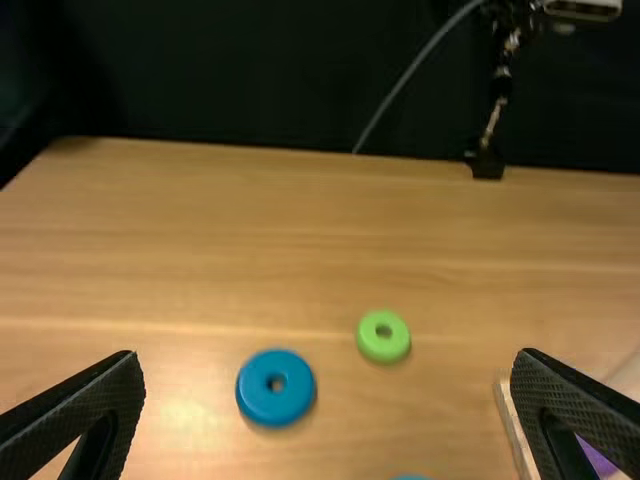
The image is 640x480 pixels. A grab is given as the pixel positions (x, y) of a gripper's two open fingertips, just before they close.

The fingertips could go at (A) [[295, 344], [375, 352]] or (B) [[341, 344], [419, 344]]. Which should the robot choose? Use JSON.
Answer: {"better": "B", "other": "finger_hits_object"}

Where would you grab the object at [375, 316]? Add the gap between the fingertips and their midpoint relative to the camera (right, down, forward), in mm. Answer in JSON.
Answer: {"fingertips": [[347, 328], [417, 354]], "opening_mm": 73, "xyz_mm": [58, 102, 386]}

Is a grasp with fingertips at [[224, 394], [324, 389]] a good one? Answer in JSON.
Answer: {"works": true}

